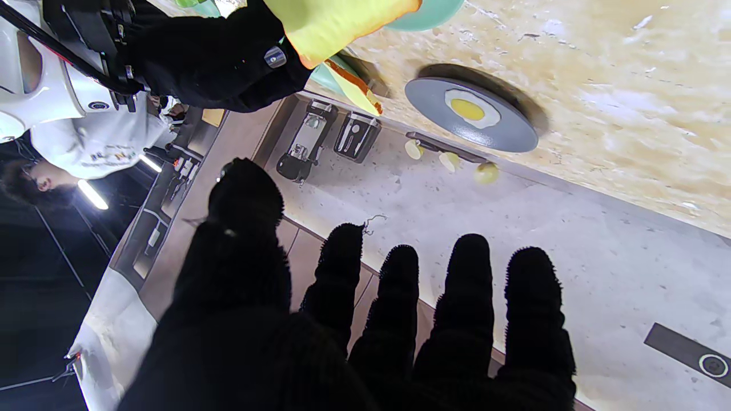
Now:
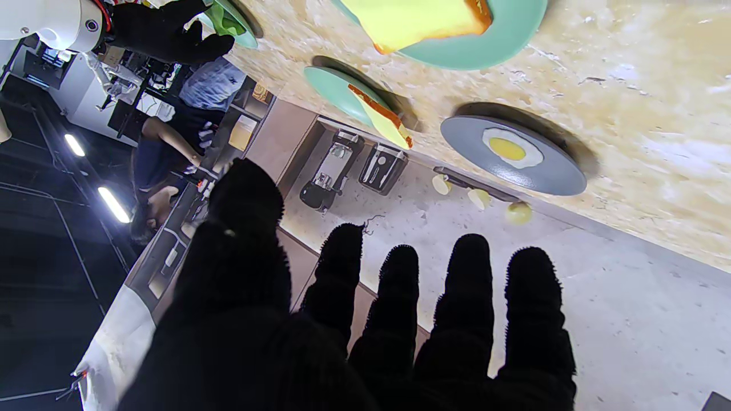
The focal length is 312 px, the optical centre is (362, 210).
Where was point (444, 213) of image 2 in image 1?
[417, 177]
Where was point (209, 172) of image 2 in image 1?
[184, 150]
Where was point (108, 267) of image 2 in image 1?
[90, 254]
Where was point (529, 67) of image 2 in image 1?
[474, 26]
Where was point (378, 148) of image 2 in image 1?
[351, 117]
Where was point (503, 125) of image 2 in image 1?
[460, 85]
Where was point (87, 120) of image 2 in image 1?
hidden
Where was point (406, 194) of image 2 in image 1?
[380, 160]
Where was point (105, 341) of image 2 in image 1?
[95, 323]
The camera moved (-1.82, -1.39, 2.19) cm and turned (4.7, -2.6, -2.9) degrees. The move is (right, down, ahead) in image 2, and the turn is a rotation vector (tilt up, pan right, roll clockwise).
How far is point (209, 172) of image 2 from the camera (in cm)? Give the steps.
Match in image 1: (184, 150)
Lens distortion: small
With the camera's turn undone = (184, 150) rotated by (-4.7, 2.6, 2.9) degrees = (207, 169)
Shift in y = 169 − 172 = -3 px, too small to triangulate
Depth by eye ≈ 100.6 cm
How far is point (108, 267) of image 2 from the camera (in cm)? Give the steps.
Match in image 1: (90, 254)
Lens distortion: small
With the camera's turn undone = (90, 254) rotated by (-4.7, 2.6, 2.9) degrees = (108, 265)
Shift in y = 265 − 267 = -2 px, too small to triangulate
Depth by eye ≈ 329.2 cm
